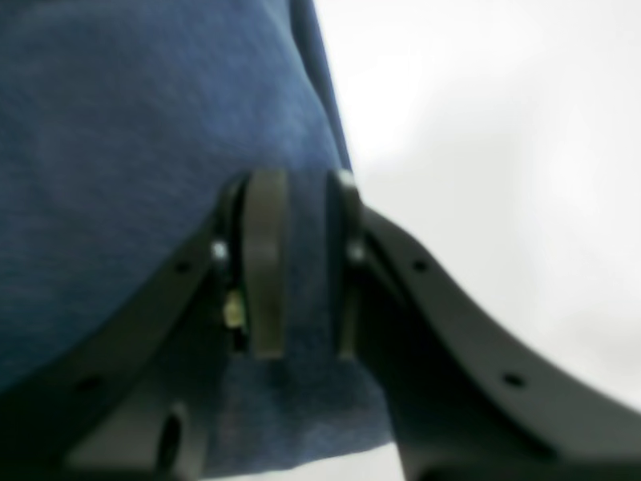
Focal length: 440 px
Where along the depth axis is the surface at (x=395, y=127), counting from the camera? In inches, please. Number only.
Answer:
7.9
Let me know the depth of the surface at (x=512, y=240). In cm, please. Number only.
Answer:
18.6
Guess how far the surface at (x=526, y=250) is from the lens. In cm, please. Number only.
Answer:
18.5
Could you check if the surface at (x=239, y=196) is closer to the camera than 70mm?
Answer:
no
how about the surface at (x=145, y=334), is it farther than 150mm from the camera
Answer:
no
